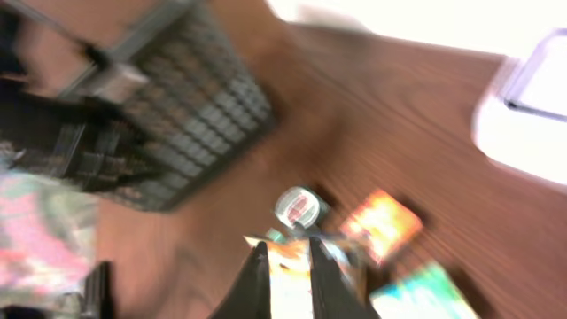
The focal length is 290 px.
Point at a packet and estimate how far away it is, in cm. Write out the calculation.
Pixel: (383, 225)
Endpoints: (363, 244), (402, 205)
Span in pixels = √((402 − 363)² + (244 − 205)²) = 55 px
True span ≈ 6.1 cm
Distance from the camera = focal length × true span / span in pixels = 290 × 6.1 / 55 = 32.2 cm
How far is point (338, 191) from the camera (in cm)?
40.9
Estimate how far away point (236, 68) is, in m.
0.486
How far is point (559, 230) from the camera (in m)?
0.254
